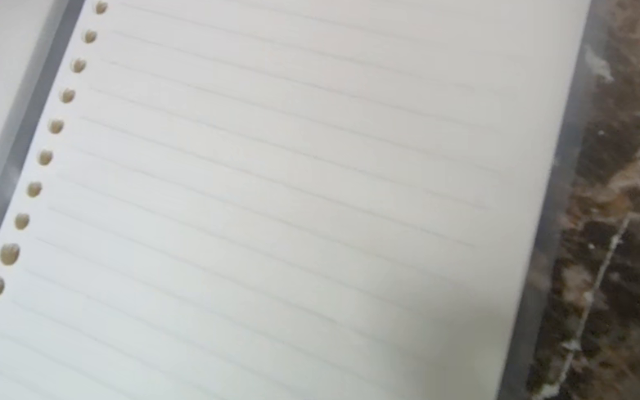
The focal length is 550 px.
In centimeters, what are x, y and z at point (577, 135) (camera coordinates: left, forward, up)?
(-6.3, 14.0, 1.6)

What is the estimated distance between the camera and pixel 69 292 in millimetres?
164

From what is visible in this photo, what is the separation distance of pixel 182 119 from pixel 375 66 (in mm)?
58

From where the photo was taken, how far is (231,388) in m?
0.150

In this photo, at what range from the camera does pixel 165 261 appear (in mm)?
158

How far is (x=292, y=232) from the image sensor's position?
5.90 inches

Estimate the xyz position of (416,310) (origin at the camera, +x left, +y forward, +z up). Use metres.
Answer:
(-0.023, 0.142, -0.024)

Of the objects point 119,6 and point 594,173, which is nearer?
point 594,173

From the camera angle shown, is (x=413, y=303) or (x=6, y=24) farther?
(x=6, y=24)

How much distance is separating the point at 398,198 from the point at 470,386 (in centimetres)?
4.4

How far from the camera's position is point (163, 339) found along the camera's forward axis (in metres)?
0.156

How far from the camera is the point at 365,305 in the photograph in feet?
0.474

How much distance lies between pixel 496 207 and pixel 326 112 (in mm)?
49

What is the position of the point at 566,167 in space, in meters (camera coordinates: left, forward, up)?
(-0.060, 0.140, 0.008)

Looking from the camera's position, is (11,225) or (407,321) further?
(11,225)

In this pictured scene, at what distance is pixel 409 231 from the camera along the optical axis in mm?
144

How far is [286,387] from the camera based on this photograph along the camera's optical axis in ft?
0.483

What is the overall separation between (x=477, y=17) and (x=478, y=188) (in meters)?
0.043

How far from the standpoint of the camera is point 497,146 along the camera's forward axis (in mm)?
141

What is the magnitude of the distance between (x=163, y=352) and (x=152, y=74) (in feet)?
0.248

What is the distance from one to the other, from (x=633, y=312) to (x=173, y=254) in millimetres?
116
